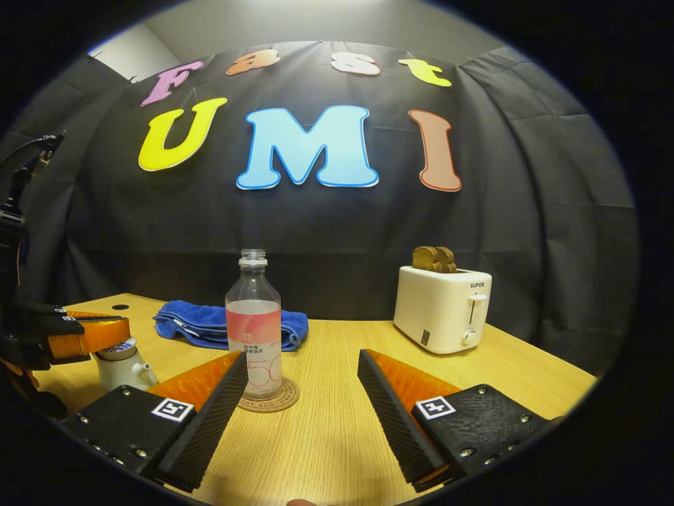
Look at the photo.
[request] What distance separates the surface at 307,265 from the camera?
a) 26.3 cm b) 53.8 cm
[reply] b) 53.8 cm
[request] What's the z-distance of the surface at 487,237 from the camera?
a) 56.8 cm b) 92.9 cm c) 248.2 cm d) 151.8 cm
[reply] a) 56.8 cm
[request] I'd like to know the distance between the surface at 401,180 and the surface at 366,216.
a) 8.2 cm b) 14.9 cm c) 4.5 cm
[reply] b) 14.9 cm
[request] How far is it from the surface at 487,237 over to the surface at 210,334?
a) 122.2 cm b) 75.8 cm c) 47.1 cm
[reply] b) 75.8 cm
[request] Range to the surface at 382,105?
a) 54.9 cm b) 97.0 cm c) 171.6 cm
[reply] a) 54.9 cm
[request] Which of these two is further from the camera: the surface at 366,216, the surface at 210,334?
a) the surface at 366,216 b) the surface at 210,334
[reply] a) the surface at 366,216
[request] Is the surface at 401,180 less than 100 cm out from the lens?
a) Yes b) No
[reply] a) Yes
[request] In the actual world, the surface at 382,105 is how far from the surface at 147,136?
a) 82.3 cm b) 173.6 cm c) 39.1 cm d) 18.5 cm
[reply] a) 82.3 cm
